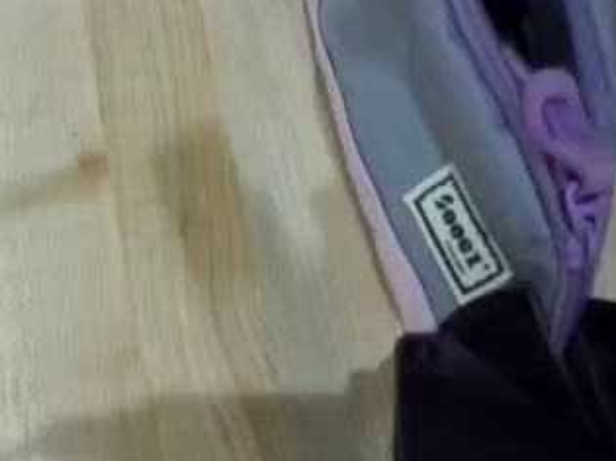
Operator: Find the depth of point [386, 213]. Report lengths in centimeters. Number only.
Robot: 21.5
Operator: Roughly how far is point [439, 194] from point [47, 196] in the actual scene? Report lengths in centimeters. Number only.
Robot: 15.6
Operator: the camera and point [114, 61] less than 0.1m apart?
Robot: No
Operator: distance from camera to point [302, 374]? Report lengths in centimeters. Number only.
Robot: 25.6
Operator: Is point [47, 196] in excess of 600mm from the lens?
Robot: No
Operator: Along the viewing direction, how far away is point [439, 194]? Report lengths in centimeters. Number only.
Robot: 19.8
